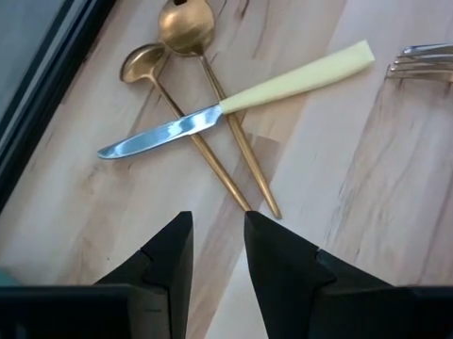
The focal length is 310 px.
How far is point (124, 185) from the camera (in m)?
0.258
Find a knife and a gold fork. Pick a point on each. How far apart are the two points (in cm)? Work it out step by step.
Knife: pixel (337, 66), depth ≈ 22.0 cm
Gold fork: pixel (450, 62), depth ≈ 19.1 cm
Gap in the image plane ≈ 5.8 cm
Depth gap = 22.0 - 19.1 = 2.9 cm
Total distance = sqrt(gap in the image plane^2 + depth gap^2) = sqrt(5.8^2 + 2.9^2) = 6.5 cm
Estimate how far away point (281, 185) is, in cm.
21.4
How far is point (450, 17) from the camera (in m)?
0.207
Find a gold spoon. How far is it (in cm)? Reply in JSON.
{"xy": [186, 19], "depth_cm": 25.6}
